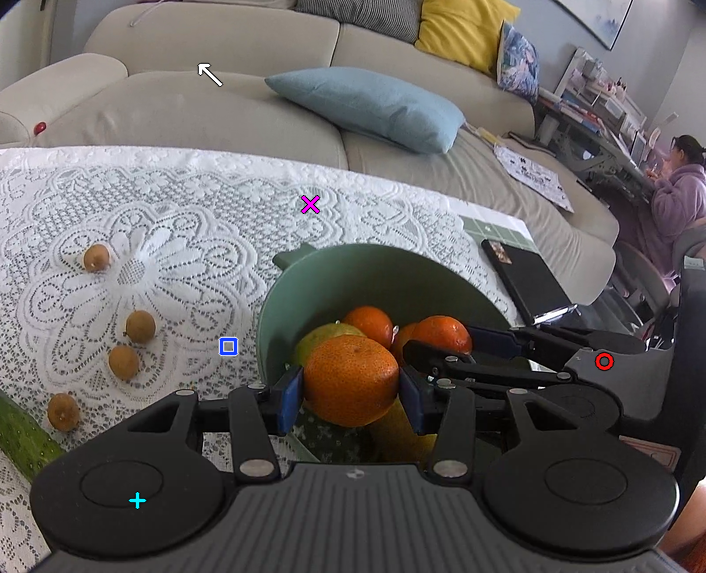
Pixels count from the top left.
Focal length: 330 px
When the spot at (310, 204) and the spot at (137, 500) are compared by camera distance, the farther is the spot at (310, 204).
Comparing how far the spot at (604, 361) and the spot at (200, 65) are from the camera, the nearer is the spot at (604, 361).
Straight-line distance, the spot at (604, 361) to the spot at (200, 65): 1275 millimeters.
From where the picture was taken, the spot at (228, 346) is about 250 millimeters away.
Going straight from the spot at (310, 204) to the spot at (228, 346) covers 243 millimeters.
